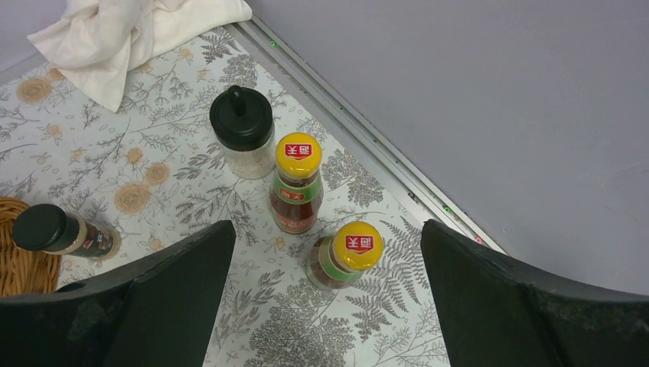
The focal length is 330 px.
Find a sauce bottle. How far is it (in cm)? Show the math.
Position in the image: (296, 189)
Edge pixels: (272, 183), (321, 183)
Size in the image = 321 - 272 = 49 px
True size ≈ 3.9 cm
Distance from the camera = focal length * true size / size in the image = 330 * 3.9 / 49 = 26.3 cm
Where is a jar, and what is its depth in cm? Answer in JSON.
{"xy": [66, 235], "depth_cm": 28.7}
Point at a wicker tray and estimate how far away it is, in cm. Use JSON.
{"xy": [27, 267], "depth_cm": 30.9}
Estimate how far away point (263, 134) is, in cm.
33.3
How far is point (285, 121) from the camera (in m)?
0.453
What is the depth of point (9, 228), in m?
0.321
